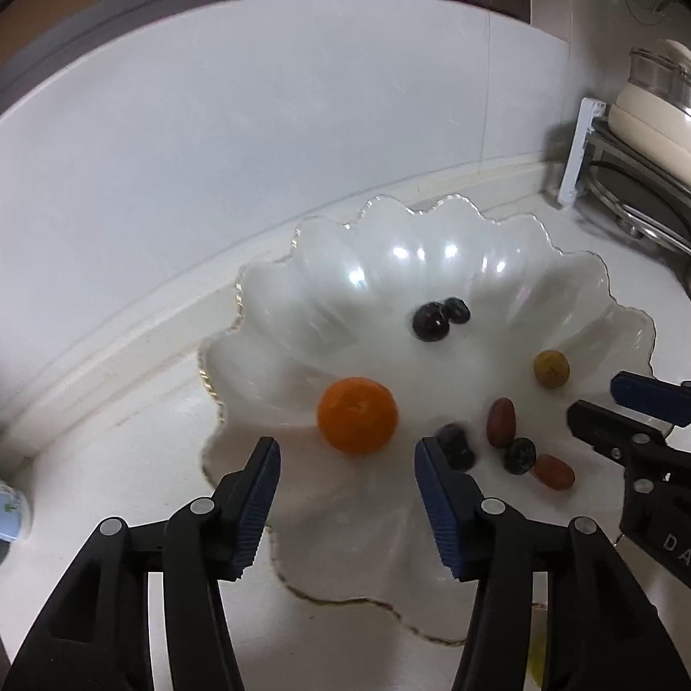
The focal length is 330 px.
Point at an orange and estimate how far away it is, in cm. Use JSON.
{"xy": [357, 415], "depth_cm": 16.7}
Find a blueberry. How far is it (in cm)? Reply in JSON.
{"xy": [520, 456], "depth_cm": 16.1}
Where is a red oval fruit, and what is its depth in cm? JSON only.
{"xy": [554, 472], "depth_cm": 15.4}
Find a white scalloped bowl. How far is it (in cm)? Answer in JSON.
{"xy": [457, 255], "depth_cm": 23.7}
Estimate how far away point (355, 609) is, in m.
0.144
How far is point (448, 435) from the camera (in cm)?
16.7
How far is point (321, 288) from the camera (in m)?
0.226
